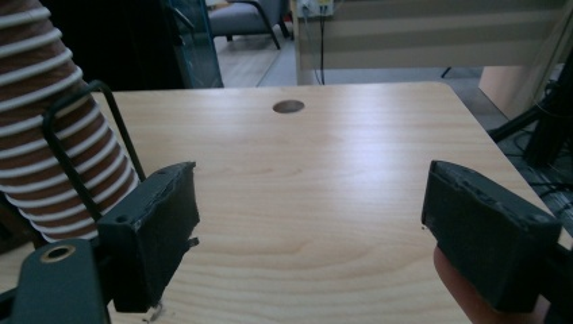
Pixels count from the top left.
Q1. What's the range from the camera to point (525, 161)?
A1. Around 125.1 cm

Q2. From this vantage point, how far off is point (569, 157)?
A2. Around 122.6 cm

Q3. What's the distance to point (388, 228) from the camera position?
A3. Around 24.3 cm

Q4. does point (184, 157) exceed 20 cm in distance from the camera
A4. Yes

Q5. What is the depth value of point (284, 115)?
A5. Around 43.0 cm

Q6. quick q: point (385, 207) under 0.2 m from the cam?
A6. No

